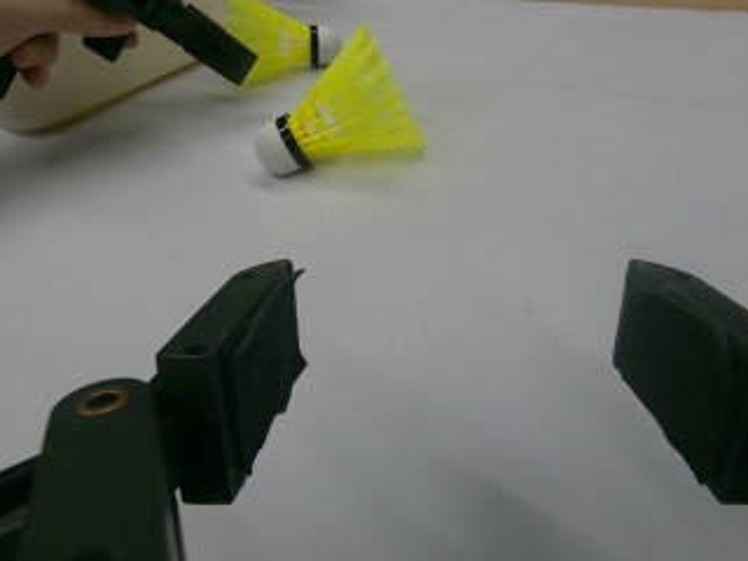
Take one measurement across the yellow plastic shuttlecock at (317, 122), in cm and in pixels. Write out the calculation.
Real span: about 7.6 cm
Opposite edges: (257, 153), (395, 84)
Apparent span = sqrt((395 - 257)^2 + (153 - 84)^2) = 154 px
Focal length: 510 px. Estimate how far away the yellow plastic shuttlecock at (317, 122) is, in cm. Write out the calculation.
Distance = focal length * real span / apparent span = 510 * 7.6 / 154 = 25.2 cm
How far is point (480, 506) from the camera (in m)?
0.128
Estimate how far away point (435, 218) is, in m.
0.219
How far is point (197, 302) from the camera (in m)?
0.199
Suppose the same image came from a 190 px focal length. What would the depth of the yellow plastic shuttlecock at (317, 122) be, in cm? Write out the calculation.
Distance = focal length * real span / apparent span = 190 * 7.6 / 154 = 9.4 cm
